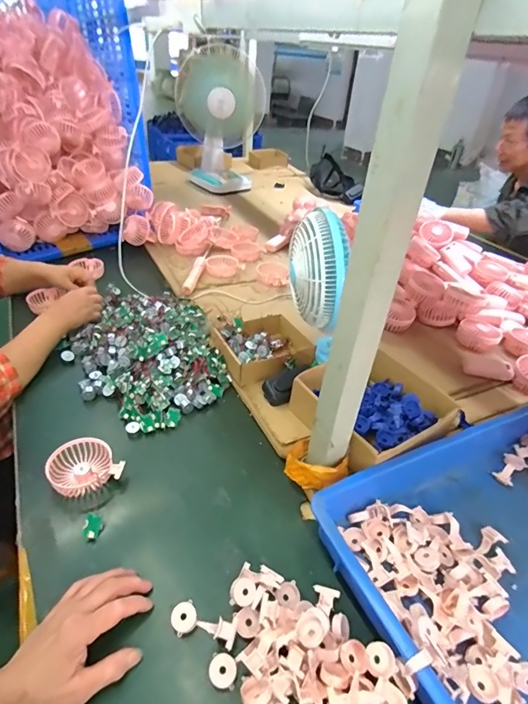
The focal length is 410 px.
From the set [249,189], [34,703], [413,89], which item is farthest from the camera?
[249,189]

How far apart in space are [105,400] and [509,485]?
685 mm

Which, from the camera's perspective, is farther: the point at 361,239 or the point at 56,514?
the point at 56,514

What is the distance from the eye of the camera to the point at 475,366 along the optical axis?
83.4 centimetres

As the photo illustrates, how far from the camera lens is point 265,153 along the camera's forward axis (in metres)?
2.002

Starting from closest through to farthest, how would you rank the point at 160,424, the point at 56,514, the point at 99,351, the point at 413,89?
the point at 413,89 < the point at 56,514 < the point at 160,424 < the point at 99,351

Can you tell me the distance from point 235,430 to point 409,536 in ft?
1.023

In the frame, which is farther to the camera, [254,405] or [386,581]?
[254,405]

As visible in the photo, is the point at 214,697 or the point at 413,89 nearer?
the point at 413,89

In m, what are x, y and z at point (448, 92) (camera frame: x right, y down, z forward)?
(0.148, -0.209, 0.329)

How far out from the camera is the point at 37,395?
758 millimetres

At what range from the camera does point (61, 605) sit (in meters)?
0.449

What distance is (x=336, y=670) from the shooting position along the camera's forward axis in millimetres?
413

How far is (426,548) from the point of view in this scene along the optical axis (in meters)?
0.510

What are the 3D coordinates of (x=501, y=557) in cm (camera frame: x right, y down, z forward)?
(30.3, 26.1, 52.5)

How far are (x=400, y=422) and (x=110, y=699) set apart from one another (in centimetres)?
49.5

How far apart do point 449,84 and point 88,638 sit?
0.606 meters

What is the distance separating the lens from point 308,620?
0.435 metres

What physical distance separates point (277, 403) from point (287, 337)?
0.646 ft

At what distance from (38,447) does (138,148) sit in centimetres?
86.8

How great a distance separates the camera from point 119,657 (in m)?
0.423

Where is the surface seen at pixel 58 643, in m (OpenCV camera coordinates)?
(-0.202, 0.288, 0.403)

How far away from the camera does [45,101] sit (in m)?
1.093
